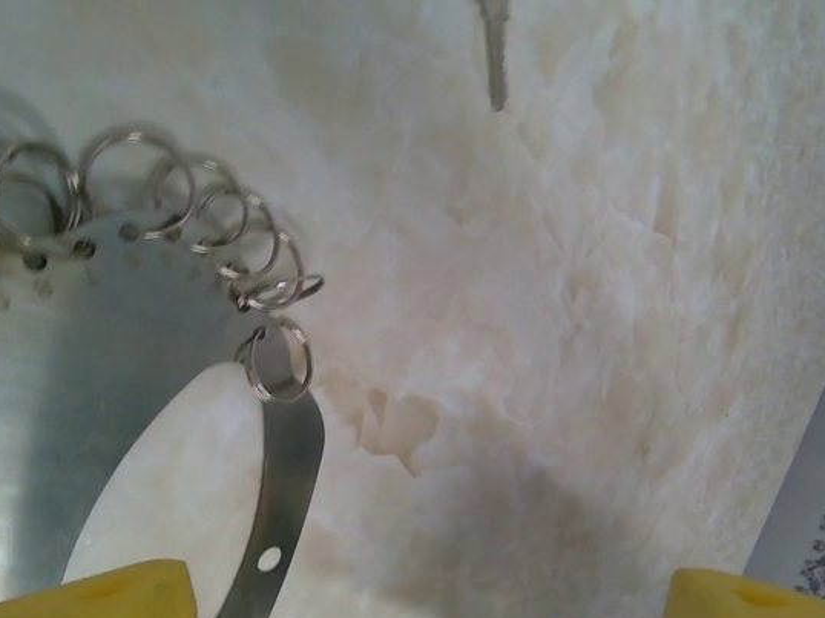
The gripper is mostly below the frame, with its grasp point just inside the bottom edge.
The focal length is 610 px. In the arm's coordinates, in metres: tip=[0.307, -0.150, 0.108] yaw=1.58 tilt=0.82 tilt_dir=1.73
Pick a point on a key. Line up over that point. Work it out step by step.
Key: at (494, 65)
Where the gripper would land: (167, 420)
Offset right in the picture ≈ 0.123 m
Offset up in the picture ≈ 0.094 m
Picture right, in the arm's axes = (cos(yaw), sin(yaw)) = (cos(1.58), sin(1.58)) = (-0.009, 1.000)
Picture up, in the arm's axes = (-sin(yaw), cos(yaw)) = (-1.000, -0.009)
Move = offset right · picture right + offset up · picture up = 0.123 · (-0.009, 1.000) + 0.094 · (-1.000, -0.009) = (-0.095, 0.122) m
New position = tip + move = (0.307, -0.150) + (-0.095, 0.122) = (0.212, -0.028) m
Distance to move = √((-0.095)² + 0.122²) = 0.155 m
Lined up before moving (within 0.02 m)? 0.155 ≥ 0.02, so no
